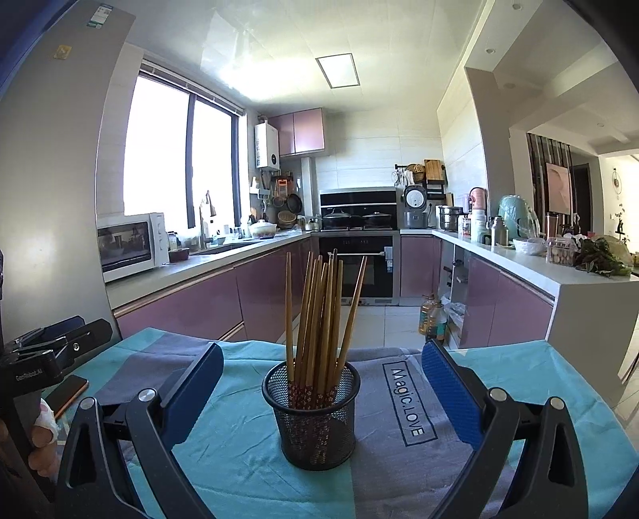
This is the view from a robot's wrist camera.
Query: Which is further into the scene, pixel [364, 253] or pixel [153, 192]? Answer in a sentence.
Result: Between pixel [364, 253] and pixel [153, 192], the object deeper in the scene is pixel [364, 253].
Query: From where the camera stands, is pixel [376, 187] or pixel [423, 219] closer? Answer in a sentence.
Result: Of the two, pixel [376, 187] and pixel [423, 219], the one nearest the camera is pixel [423, 219].
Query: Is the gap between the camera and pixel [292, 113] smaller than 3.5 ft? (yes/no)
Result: no
